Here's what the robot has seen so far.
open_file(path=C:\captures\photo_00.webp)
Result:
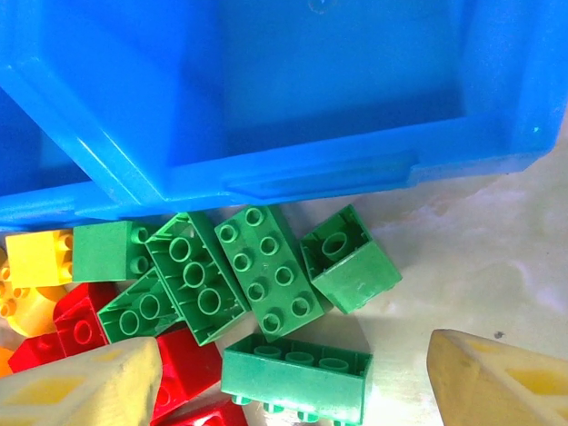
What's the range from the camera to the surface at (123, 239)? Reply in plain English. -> 18.9 cm.
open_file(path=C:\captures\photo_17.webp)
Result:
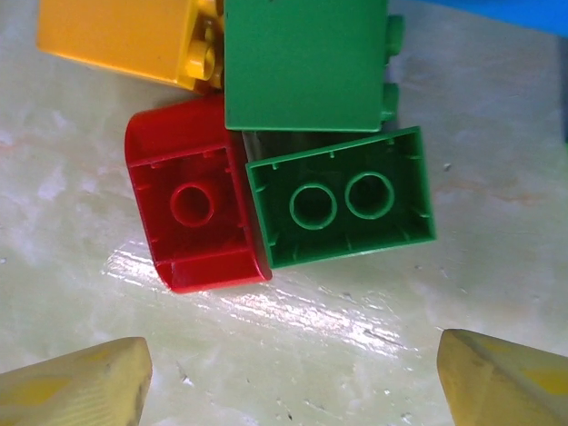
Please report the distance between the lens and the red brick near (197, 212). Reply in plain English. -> Somewhere near 10.7 cm.
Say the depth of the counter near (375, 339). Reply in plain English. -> Around 13.0 cm.
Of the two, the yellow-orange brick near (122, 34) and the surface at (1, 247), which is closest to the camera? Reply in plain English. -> The yellow-orange brick near (122, 34) is nearer.
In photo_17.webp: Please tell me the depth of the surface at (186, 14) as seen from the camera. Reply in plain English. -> It's about 8.5 cm away.
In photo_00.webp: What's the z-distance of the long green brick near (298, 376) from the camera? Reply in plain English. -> The camera is 14.8 cm from the long green brick near (298, 376).
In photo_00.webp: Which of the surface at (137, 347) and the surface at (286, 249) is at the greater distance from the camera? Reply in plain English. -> The surface at (286, 249) is the farther one.
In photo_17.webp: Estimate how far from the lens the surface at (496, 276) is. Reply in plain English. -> Estimated at 12.0 cm.
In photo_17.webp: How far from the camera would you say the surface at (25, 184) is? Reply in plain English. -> Approximately 13.3 cm.
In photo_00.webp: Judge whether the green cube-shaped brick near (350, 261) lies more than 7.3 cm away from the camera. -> Yep.
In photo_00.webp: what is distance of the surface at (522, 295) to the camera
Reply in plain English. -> The depth is 15.1 cm.
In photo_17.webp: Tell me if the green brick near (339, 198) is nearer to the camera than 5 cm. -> Nope.
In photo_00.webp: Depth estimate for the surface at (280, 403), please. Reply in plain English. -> Depth: 14.9 cm.
